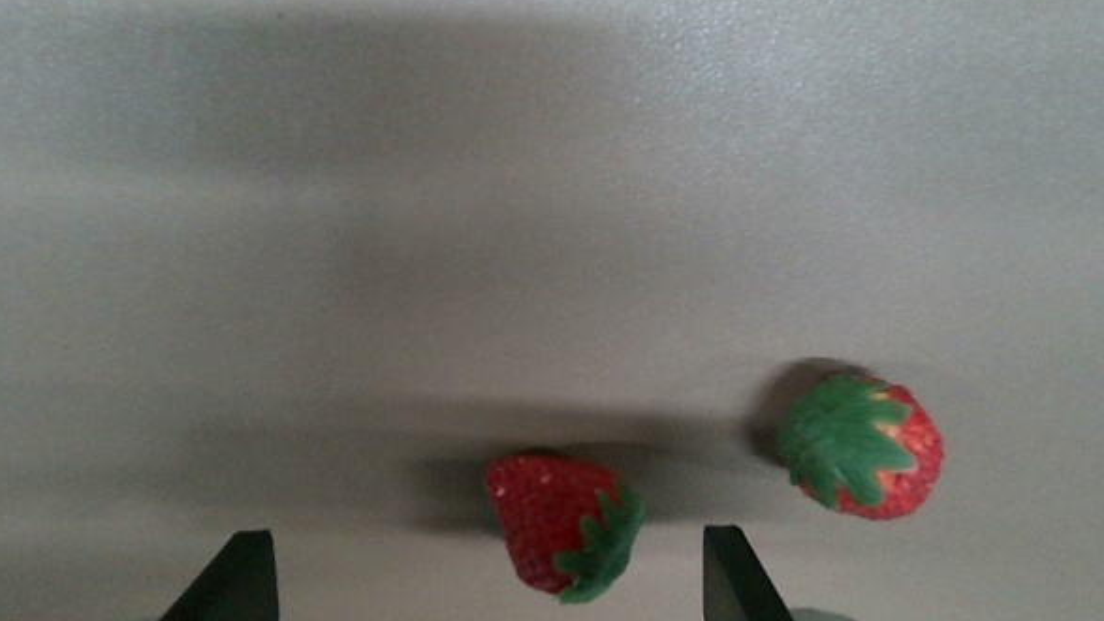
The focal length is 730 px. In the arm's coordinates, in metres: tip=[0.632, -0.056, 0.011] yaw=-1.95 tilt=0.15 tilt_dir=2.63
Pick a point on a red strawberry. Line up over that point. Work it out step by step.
Red strawberry: at (568, 518)
Going straight down, the gripper lands at: (491, 533)
Offset right in the picture ≈ 0.018 m
Offset up in the picture ≈ 0.009 m
Picture right, in the arm's axes = (cos(yaw), sin(yaw)) = (cos(-1.95), sin(-1.95)) = (-0.370, -0.929)
Picture up, in the arm's axes = (-sin(yaw), cos(yaw)) = (0.929, -0.370)
Move = offset right × picture right + offset up × picture up = 0.018 × (-0.370, -0.929) + 0.009 × (0.929, -0.370) = (0.002, -0.020) m
New position = tip + move = (0.632, -0.056) + (0.002, -0.020) = (0.634, -0.076) m
Distance to move = √(0.002² + (-0.020)²) = 0.02010 m
Already lined up (within 0.02 m)? 0.02010 ≥ 0.02, so no
